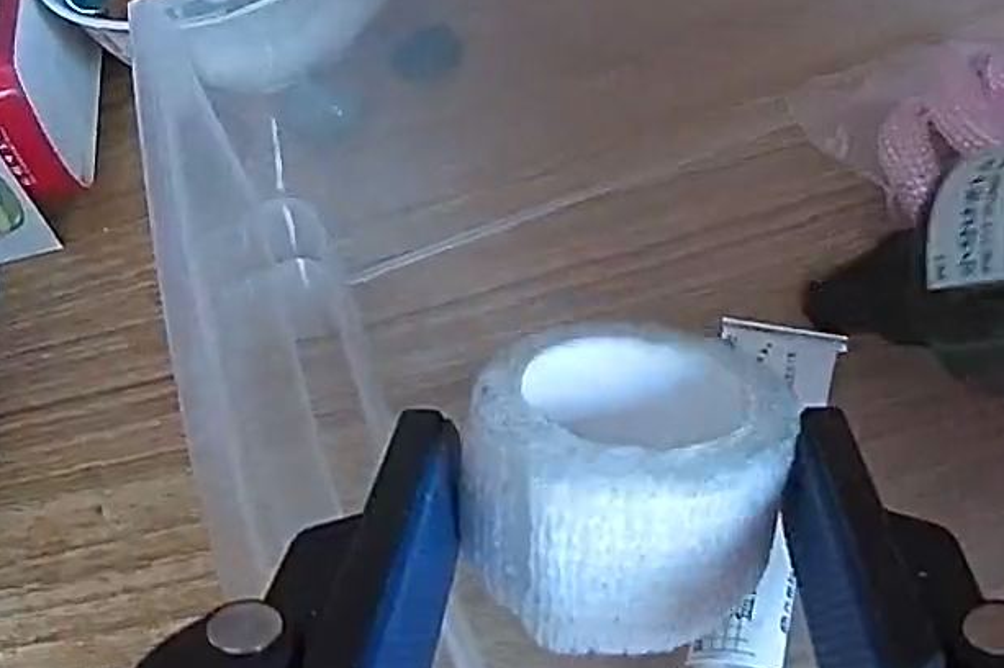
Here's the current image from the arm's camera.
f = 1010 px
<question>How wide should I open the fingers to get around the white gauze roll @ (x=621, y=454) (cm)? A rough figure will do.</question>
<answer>3 centimeters or so.</answer>
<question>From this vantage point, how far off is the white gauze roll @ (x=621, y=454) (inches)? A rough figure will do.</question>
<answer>It's 4 inches away.</answer>
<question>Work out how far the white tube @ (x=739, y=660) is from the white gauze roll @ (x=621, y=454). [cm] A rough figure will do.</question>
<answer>I get 7 centimeters.</answer>
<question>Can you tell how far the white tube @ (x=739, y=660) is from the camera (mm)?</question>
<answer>Its depth is about 144 millimeters.</answer>
